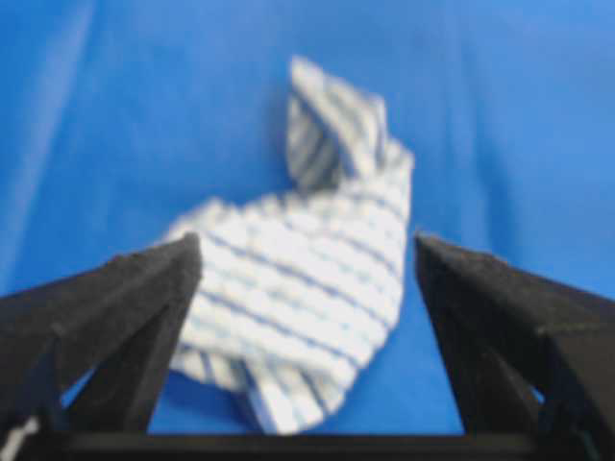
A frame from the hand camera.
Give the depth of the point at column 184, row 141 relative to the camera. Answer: 0.394 m.
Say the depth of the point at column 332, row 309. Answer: 0.298 m.
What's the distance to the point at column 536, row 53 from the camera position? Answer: 0.431 m.
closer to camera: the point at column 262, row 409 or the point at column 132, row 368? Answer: The point at column 132, row 368.
